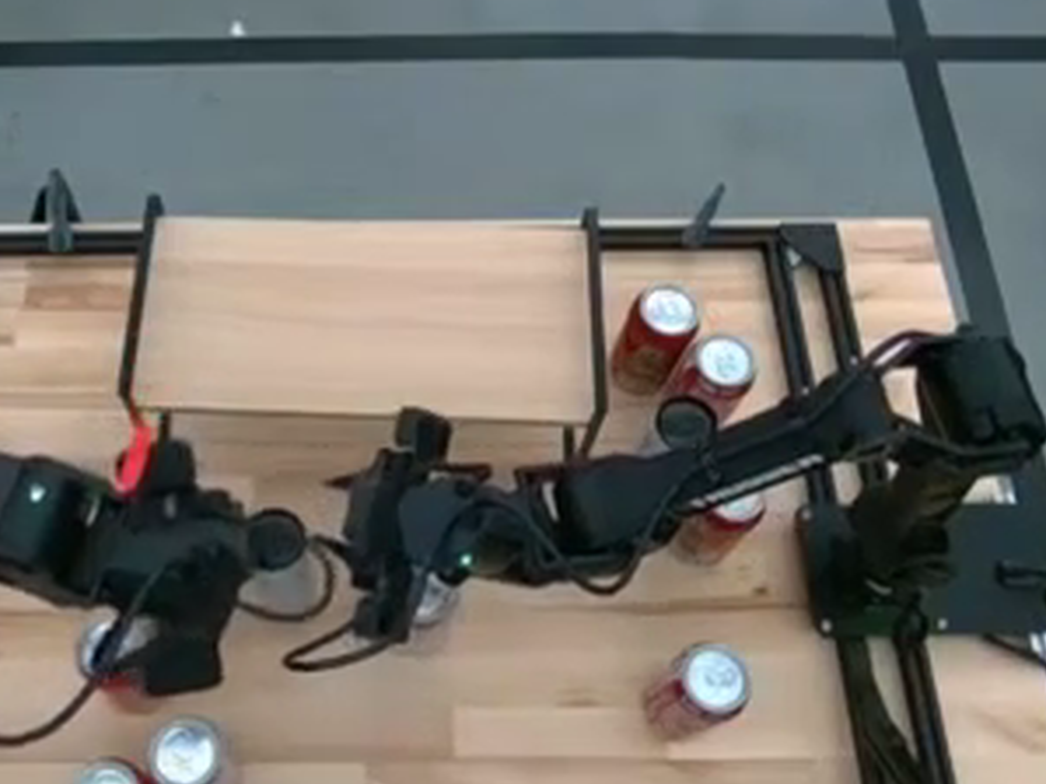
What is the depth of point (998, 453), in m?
0.663
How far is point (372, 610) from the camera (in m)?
0.841
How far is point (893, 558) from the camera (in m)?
0.890
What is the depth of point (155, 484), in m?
0.835
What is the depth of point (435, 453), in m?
0.876
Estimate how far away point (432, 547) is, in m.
0.737
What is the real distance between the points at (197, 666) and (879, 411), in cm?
48.6
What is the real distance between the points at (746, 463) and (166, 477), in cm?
41.0
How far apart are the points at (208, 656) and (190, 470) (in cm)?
13.8
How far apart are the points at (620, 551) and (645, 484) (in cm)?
4.9
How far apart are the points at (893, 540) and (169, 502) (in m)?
0.570
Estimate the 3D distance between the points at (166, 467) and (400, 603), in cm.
20.7
